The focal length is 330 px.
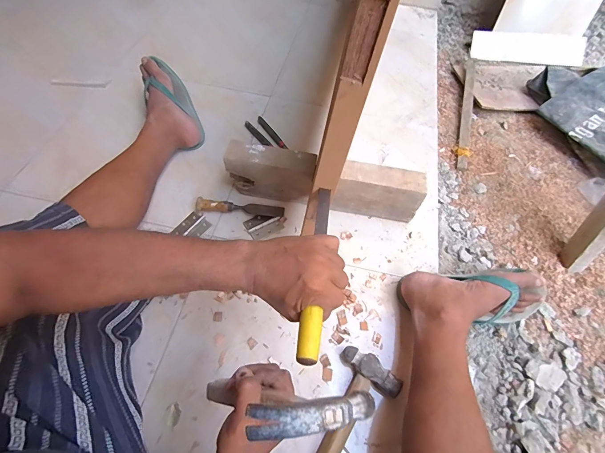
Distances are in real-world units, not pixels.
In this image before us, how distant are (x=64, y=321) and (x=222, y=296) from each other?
0.846 ft

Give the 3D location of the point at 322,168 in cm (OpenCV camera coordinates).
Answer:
(2.7, -7.7, 44.2)

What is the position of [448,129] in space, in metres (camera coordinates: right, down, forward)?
(0.428, -0.284, 0.969)

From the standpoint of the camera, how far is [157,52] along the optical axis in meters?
1.04

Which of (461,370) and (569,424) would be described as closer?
(461,370)

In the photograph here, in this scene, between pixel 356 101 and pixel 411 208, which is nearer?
pixel 356 101

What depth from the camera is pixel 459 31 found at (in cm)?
126.9

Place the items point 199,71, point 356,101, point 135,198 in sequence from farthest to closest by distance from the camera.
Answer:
1. point 199,71
2. point 135,198
3. point 356,101

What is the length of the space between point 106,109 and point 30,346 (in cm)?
72.0

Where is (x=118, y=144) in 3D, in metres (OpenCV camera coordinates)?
(-0.487, -0.218, 0.878)

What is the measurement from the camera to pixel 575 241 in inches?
28.81

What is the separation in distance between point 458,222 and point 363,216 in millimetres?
244

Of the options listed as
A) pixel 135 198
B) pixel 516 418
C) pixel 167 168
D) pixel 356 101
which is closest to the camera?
pixel 356 101

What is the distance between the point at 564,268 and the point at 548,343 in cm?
19.6

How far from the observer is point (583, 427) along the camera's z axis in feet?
1.90

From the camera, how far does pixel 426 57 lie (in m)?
1.15

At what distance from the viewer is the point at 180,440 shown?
53.3 cm

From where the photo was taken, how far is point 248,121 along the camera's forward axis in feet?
2.95

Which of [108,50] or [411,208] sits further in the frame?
[108,50]

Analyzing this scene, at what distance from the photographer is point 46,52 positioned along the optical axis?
1.11 meters

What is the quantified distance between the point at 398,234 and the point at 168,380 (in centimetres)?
55.0

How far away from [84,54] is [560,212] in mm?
1458

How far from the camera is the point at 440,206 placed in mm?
818
